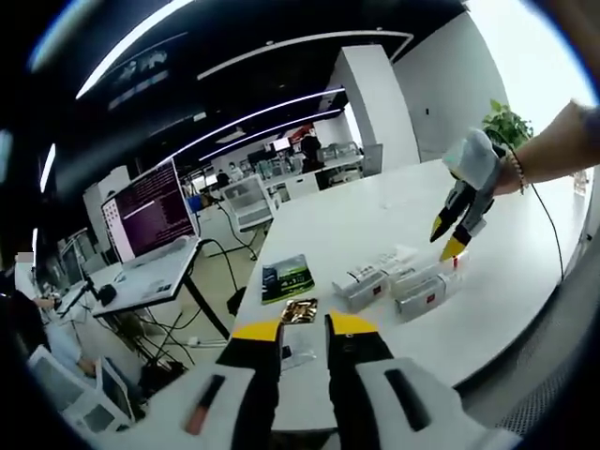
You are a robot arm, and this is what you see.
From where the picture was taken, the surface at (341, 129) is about 5.2 m away.
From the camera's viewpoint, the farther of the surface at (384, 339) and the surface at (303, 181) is the surface at (303, 181).
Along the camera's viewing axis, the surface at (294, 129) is 5.3 m out.
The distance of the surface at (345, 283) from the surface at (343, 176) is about 3.2 m.
